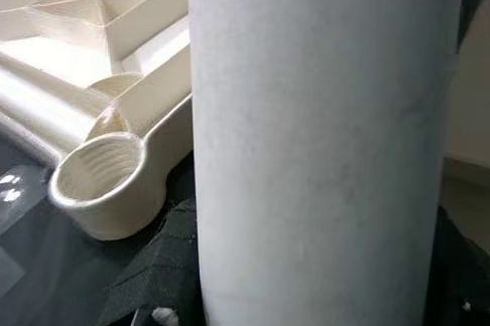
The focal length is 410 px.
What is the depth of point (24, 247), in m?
0.238
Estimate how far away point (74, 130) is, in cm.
24.7
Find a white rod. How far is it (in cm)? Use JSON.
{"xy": [325, 9], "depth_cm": 5.0}
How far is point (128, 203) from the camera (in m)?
0.202
